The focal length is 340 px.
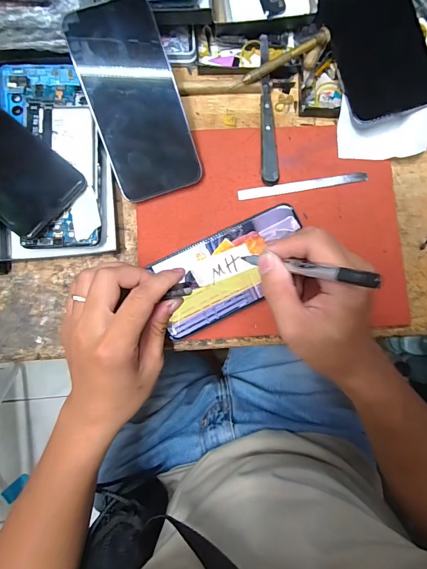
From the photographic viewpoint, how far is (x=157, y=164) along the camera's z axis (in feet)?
1.020

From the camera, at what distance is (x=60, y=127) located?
12.23 inches

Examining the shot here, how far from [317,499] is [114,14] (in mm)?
466

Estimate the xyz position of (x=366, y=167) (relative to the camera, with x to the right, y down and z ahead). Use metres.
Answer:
(0.152, -0.117, 0.335)

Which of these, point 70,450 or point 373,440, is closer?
point 70,450

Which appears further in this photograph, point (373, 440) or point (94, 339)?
point (373, 440)

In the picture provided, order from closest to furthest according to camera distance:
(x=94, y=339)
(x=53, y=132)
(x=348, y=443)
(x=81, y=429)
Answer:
(x=94, y=339) < (x=81, y=429) < (x=53, y=132) < (x=348, y=443)

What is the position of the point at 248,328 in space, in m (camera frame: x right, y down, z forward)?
(0.032, 0.041, 0.314)

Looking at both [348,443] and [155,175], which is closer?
[155,175]

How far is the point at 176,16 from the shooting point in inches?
12.41

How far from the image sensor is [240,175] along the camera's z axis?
0.325 m

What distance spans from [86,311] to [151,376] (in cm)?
7.4

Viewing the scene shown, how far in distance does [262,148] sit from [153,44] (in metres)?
0.128

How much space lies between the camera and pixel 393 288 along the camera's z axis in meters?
0.325

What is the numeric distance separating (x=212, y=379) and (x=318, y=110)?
1.225 feet

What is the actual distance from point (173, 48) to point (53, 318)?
28.3cm

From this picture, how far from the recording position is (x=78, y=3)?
0.282m

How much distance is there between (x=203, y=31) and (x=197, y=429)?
45.2cm

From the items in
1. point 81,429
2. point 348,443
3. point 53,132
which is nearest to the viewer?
point 81,429

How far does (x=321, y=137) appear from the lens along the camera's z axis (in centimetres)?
33.5

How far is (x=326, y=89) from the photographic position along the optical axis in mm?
340

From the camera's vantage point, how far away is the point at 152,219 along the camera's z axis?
1.047ft

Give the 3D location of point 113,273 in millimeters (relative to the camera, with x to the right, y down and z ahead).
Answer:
(-77, -8, 257)
